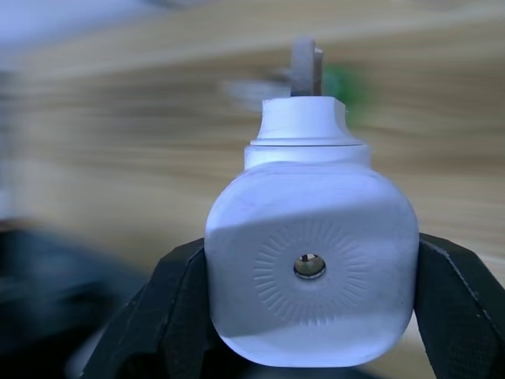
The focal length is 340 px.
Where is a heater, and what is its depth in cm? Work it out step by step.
Location: (311, 277)
Edges: (311, 41), (311, 366)
Apparent size = 366 − 41 = 325 px
Physical size ≈ 9.1 cm
Distance from the camera = focal length × physical size ÷ apparent size = 340 × 9.1 ÷ 325 = 9.5 cm
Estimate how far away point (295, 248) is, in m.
0.087
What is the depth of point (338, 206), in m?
0.084
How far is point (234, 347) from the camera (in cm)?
9.3
